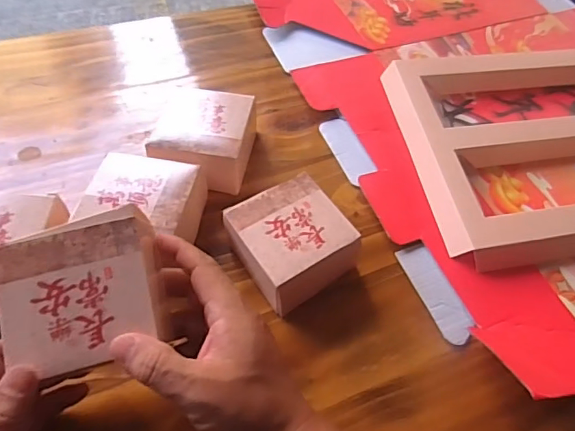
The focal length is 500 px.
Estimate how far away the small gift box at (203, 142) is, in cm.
49.3
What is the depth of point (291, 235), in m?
0.41
